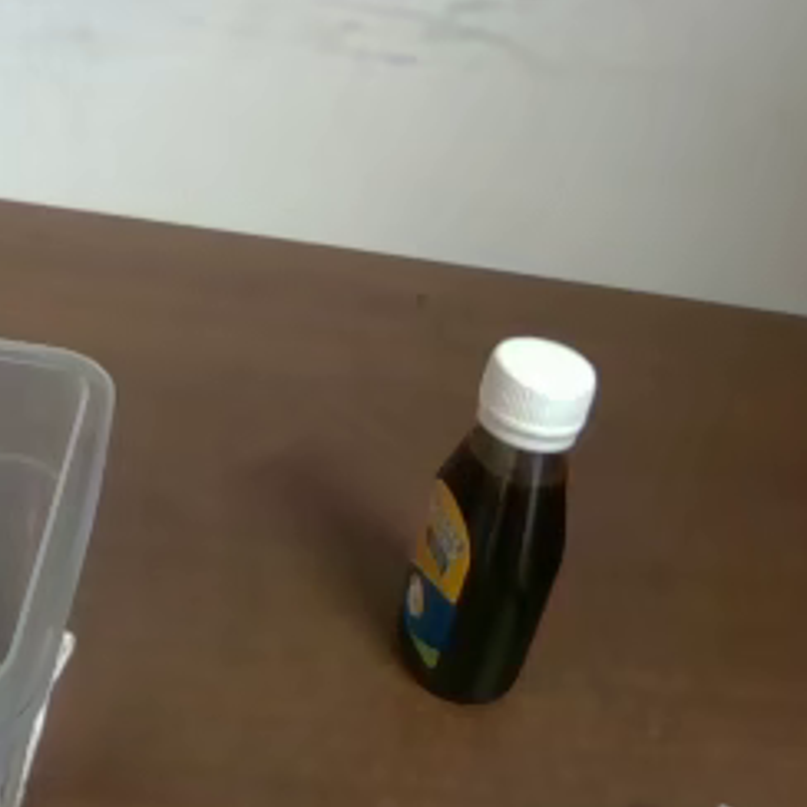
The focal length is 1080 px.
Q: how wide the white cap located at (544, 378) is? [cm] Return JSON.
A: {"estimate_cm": 2.9}
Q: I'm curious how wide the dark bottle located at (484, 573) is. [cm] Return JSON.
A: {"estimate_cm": 3.9}
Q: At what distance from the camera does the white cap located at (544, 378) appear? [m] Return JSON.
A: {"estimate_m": 0.294}
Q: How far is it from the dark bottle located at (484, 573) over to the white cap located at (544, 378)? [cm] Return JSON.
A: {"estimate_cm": 6.2}
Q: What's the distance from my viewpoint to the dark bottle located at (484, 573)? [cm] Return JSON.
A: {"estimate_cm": 31.3}
